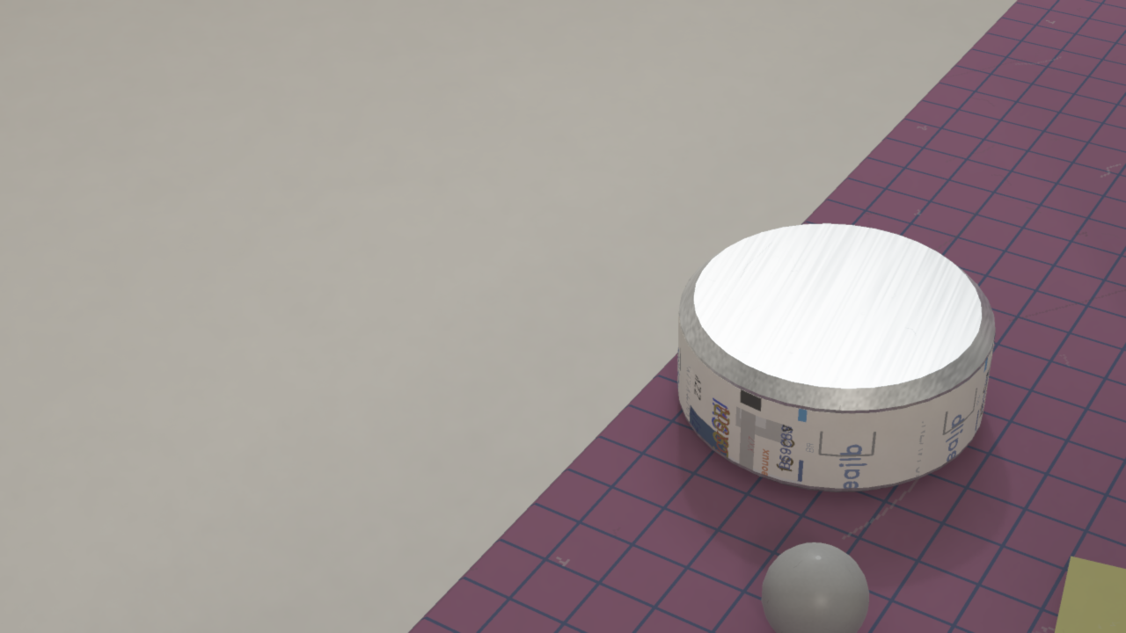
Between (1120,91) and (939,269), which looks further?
(1120,91)

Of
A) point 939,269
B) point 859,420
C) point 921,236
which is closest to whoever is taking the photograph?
point 859,420

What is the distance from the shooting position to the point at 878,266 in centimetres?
45.8

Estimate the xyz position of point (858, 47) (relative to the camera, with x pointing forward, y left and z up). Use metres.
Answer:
(2.072, -0.372, 0.339)

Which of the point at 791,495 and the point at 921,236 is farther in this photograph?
the point at 921,236

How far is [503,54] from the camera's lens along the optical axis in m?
2.088

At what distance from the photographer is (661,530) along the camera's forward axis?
425 millimetres

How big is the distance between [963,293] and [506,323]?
117.9cm

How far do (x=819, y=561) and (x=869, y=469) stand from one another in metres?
0.053

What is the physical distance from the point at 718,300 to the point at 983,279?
0.111 meters

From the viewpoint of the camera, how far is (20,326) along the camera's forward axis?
163.4 centimetres

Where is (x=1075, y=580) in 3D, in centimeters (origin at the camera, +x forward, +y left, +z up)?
(40.3, -12.6, -6.5)

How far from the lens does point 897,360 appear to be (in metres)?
0.423

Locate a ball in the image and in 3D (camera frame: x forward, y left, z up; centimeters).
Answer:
[815, 591], at (37.5, -5.7, -6.3)

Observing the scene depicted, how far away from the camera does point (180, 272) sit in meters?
1.705

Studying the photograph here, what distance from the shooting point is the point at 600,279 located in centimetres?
167.2

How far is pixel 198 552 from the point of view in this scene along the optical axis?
1364 millimetres

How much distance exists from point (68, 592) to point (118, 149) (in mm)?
732
